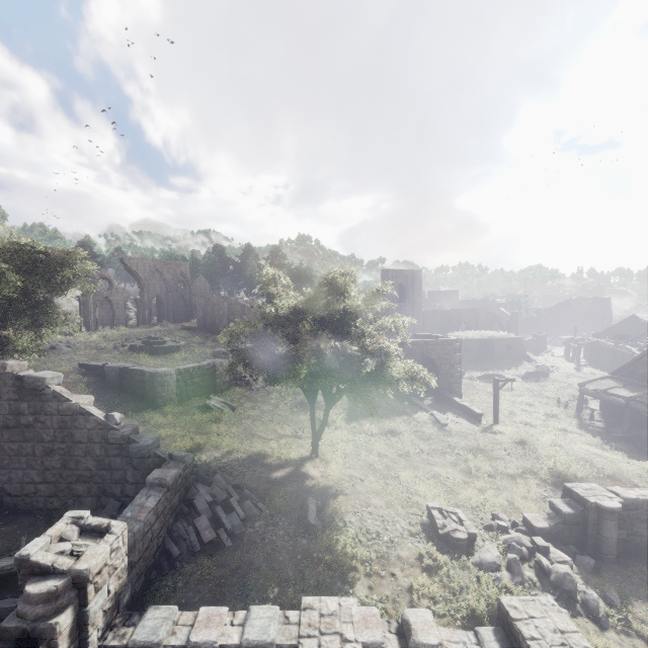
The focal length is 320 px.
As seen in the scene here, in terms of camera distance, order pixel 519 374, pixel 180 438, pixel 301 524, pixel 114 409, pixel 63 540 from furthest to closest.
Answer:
pixel 519 374 → pixel 114 409 → pixel 180 438 → pixel 301 524 → pixel 63 540

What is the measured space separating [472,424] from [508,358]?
22709mm

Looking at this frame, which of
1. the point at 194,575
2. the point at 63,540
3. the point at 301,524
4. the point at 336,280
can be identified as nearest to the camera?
the point at 63,540

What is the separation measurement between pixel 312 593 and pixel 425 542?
14.7 feet

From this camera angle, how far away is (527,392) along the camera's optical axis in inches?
1251

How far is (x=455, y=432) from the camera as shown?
19.9 metres

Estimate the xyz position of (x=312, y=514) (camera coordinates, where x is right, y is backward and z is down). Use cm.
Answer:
(-42, -1160, 683)

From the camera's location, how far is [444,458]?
1759 cm

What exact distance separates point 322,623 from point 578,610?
7892 millimetres

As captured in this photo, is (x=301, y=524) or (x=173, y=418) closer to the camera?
(x=301, y=524)

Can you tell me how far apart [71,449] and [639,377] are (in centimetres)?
3479

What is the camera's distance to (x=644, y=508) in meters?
11.8

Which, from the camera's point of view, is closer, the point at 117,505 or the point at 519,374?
the point at 117,505

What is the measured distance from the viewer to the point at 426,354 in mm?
26688

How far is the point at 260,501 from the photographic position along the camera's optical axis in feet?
42.4

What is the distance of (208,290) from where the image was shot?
56.5 metres

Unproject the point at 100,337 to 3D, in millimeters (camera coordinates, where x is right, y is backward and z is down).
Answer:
(-25345, -36781, 1552)

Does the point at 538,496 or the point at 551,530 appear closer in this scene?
the point at 551,530

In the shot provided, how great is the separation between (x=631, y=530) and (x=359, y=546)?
10.0 m

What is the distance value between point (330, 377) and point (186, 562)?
321 inches

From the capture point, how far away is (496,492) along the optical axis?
15039mm

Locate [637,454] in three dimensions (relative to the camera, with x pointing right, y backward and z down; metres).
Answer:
(19.80, -20.47, 8.22)

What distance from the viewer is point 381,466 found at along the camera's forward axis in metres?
16.4
